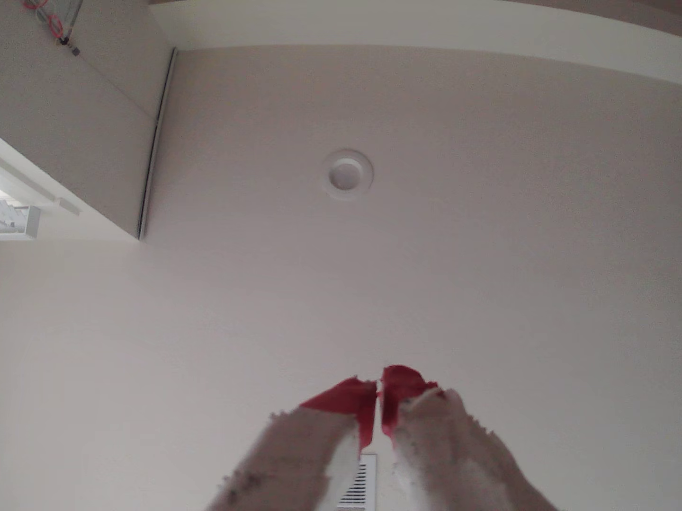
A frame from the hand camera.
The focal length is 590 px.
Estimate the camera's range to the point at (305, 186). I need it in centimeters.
The depth is 126.5 centimeters.
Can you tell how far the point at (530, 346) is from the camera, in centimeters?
It's 114.1 centimeters away.
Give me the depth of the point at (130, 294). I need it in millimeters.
It's 1216 millimeters away.
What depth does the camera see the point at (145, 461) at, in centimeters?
Close to 110.9 centimeters.
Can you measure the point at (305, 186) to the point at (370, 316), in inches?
It comes to 12.5 inches.
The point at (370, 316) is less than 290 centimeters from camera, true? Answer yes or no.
yes
